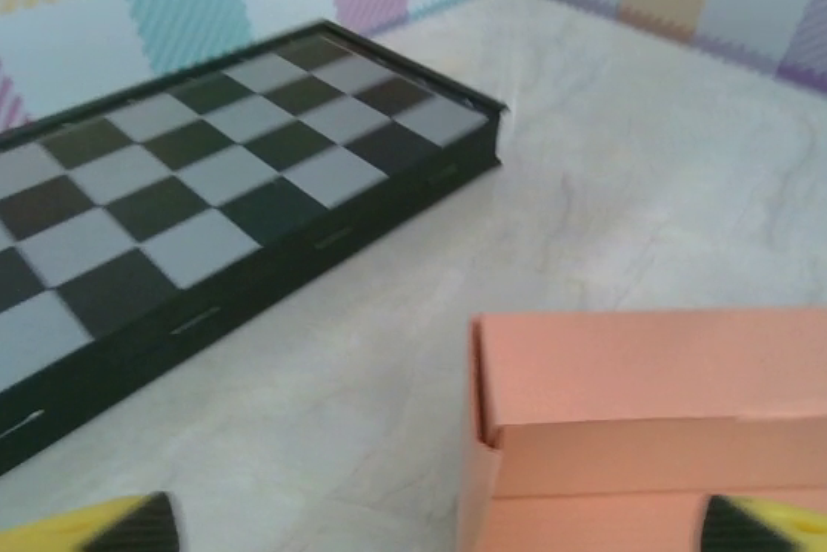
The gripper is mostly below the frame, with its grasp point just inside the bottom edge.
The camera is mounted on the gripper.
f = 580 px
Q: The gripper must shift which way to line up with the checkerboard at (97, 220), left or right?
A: left
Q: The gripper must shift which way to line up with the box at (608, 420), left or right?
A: right
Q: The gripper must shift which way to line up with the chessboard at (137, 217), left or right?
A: left
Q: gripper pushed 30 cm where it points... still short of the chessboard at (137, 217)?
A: no
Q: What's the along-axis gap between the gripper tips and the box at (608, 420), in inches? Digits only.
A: 1.5
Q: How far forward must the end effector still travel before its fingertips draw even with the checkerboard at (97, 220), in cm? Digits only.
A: 20.0
